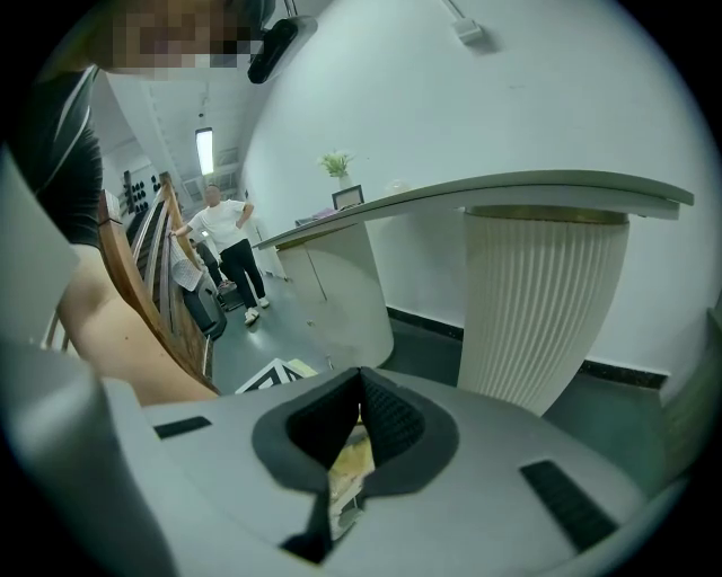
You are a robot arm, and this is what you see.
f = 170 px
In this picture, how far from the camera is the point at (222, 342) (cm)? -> 149.4
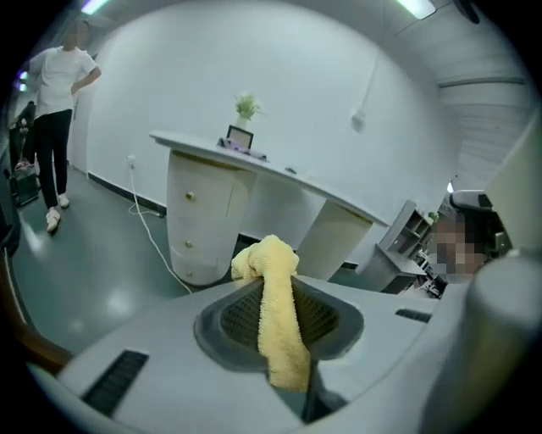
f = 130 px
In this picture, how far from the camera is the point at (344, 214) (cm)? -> 54.4
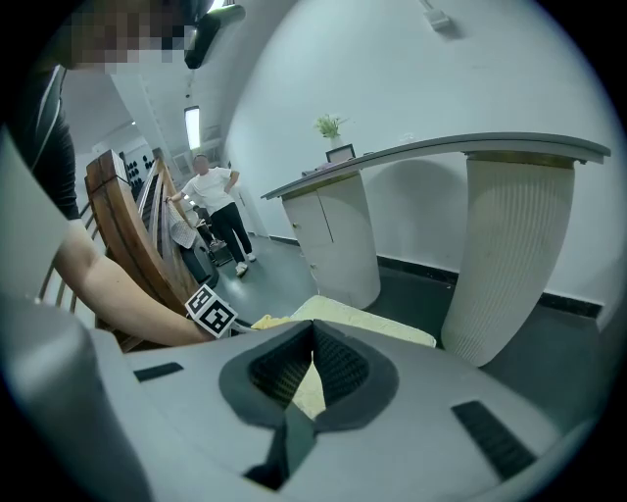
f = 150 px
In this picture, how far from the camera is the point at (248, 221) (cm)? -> 365.6
